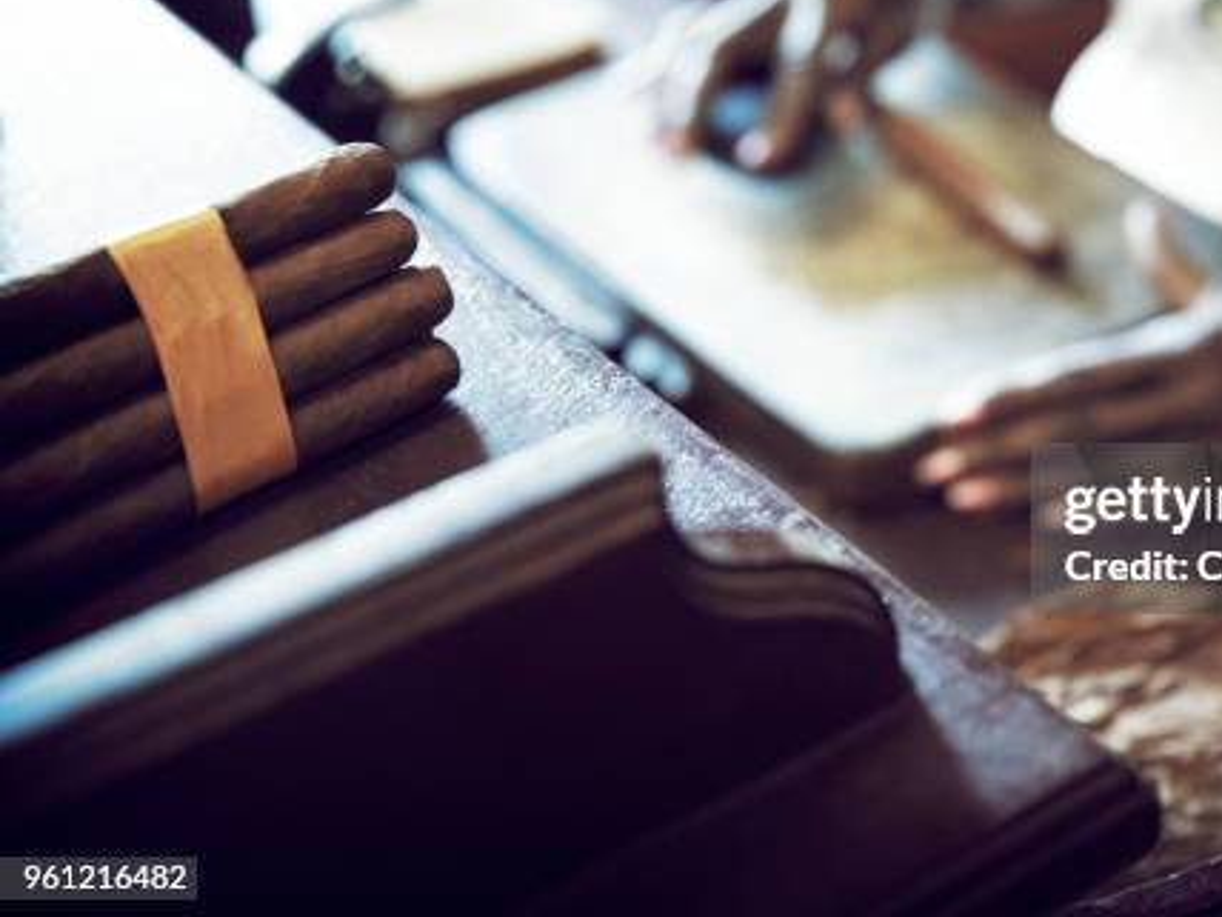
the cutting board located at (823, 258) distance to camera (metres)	1.056
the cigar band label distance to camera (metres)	0.688
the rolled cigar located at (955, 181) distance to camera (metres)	1.082
